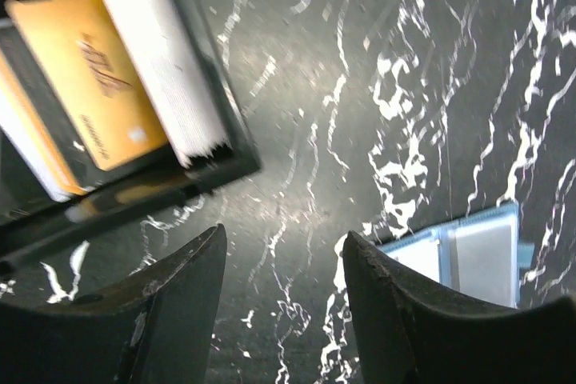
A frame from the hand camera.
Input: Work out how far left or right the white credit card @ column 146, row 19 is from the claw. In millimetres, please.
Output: Left by 61 mm
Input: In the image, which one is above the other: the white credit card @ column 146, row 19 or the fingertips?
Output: The white credit card @ column 146, row 19
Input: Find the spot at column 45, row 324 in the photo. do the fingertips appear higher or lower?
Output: Higher
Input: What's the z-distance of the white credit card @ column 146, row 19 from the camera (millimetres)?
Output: Roughly 152 mm
